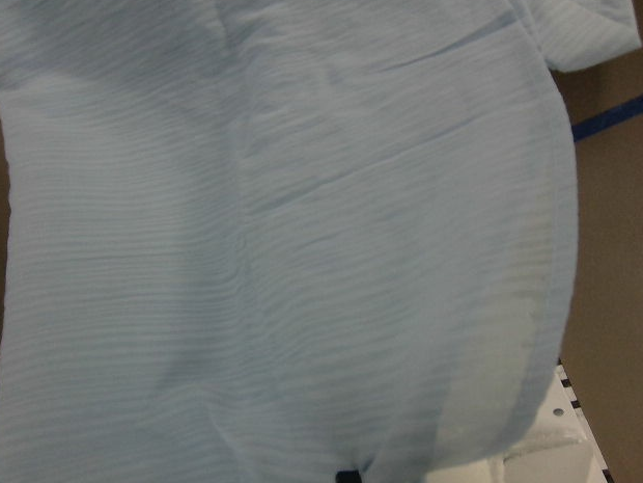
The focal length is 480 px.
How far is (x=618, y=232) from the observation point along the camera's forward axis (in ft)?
0.974

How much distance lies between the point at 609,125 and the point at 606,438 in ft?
0.738

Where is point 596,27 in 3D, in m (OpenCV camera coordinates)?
(0.149, -0.116, 0.258)

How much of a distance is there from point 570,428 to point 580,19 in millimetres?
265

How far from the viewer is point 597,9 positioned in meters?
0.256

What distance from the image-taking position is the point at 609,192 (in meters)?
0.290

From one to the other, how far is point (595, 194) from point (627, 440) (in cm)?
18.8

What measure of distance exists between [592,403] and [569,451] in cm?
3.7

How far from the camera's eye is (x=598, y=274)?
30.9 centimetres

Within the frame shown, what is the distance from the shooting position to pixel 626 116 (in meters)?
0.274

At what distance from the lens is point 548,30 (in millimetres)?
264

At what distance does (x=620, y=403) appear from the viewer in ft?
1.103

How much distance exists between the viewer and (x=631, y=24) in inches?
10.02

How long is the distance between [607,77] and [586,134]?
3.2 cm

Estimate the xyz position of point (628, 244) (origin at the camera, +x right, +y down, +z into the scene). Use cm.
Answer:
(19.2, 0.2, 29.8)

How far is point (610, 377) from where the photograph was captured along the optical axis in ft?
1.086

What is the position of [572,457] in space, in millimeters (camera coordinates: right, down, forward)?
(176, 151, 335)
